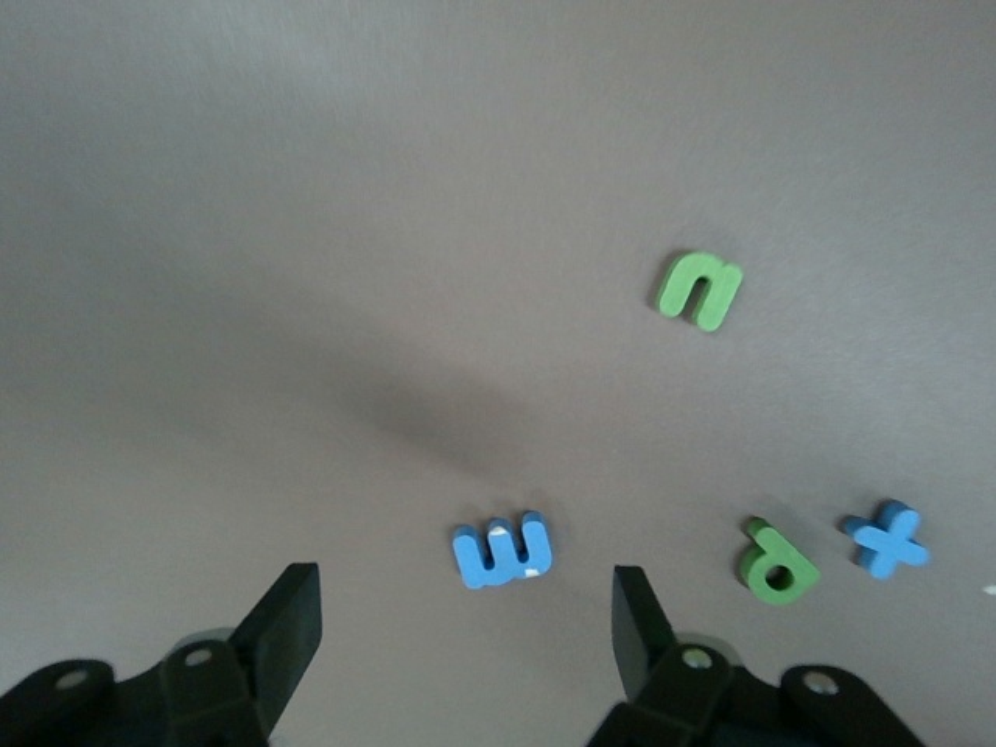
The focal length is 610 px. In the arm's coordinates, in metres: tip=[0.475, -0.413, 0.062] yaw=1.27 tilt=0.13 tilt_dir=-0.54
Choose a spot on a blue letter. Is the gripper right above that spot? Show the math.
Blue letter: pixel (501, 553)
Where the gripper would land: (482, 498)
Gap right in the picture ~ 0.007 m
Gap up in the picture ~ -0.020 m
Picture right, in the arm's axes = (cos(yaw), sin(yaw)) = (cos(1.27), sin(1.27)) = (0.296, 0.955)
Picture up, in the arm's axes = (-sin(yaw), cos(yaw)) = (-0.955, 0.296)
Move = gap right * picture right + gap up * picture up = 0.007 * (0.296, 0.955) + (-0.020) * (-0.955, 0.296) = (0.021, 0.001) m
New position = tip + move = (0.475, -0.413) + (0.021, 0.001) = (0.496, -0.412) m
Distance to move = sqrt(0.021**2 + 0.001**2) = 0.021 m
Lined up (within 0.02 m)? 0.021 >= 0.02, so no
